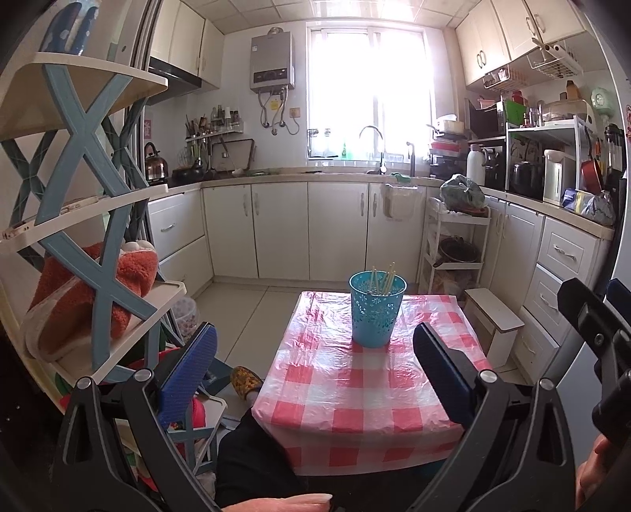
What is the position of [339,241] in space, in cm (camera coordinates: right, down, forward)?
(16.3, -9.5, 155.9)

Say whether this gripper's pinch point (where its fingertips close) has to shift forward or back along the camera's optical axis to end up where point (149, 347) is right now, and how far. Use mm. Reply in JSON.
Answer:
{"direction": "forward", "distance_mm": 125}

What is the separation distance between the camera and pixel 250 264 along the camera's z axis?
169.5 cm

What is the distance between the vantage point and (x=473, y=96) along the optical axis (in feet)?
4.671

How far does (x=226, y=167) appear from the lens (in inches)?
72.30

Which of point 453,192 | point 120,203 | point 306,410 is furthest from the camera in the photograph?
point 453,192

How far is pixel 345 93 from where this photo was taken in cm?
172.1

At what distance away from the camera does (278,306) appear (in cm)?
152.4

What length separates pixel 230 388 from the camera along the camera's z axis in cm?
88.9

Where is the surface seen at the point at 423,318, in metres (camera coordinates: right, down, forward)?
(0.326, 0.186, 0.656)

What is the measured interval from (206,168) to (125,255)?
187.4 centimetres

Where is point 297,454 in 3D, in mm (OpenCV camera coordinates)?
(-32, 383, 353)

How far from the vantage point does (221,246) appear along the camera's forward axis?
166.5 cm

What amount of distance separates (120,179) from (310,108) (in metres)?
1.964

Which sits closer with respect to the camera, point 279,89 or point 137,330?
point 137,330

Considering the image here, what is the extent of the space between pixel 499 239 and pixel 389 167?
1.110 metres

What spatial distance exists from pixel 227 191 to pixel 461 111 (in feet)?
6.538

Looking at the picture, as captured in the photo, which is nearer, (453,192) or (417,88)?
(453,192)

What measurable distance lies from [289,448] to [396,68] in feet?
8.186

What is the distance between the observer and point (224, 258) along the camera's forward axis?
66.87 inches

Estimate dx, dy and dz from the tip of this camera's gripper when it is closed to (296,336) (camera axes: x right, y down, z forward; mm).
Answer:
(-45, 173, 474)

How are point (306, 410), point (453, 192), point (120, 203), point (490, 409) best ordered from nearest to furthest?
point (490, 409), point (120, 203), point (306, 410), point (453, 192)

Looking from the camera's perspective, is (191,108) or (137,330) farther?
(191,108)

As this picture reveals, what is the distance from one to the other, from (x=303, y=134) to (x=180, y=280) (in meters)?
1.453

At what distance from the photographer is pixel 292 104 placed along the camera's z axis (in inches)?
68.35

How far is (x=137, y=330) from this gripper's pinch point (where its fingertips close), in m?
0.256

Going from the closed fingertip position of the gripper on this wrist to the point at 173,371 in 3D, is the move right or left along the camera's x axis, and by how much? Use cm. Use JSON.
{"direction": "left", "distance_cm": 5.2}
